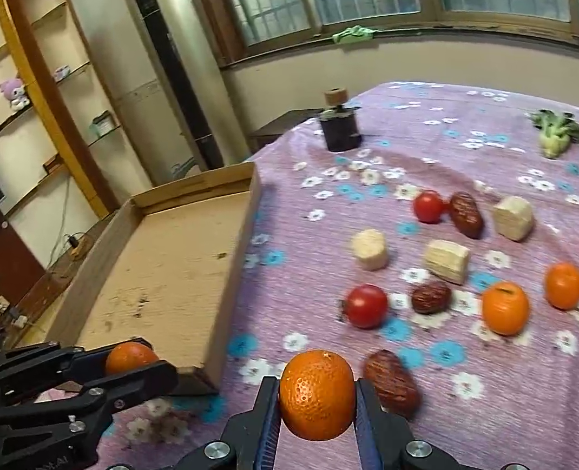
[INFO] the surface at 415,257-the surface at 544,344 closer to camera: the surface at 544,344
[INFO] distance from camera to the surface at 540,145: 15 inches
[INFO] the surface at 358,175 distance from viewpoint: 16 inches
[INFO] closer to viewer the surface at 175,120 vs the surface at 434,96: the surface at 434,96
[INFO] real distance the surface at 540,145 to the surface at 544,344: 14 inches
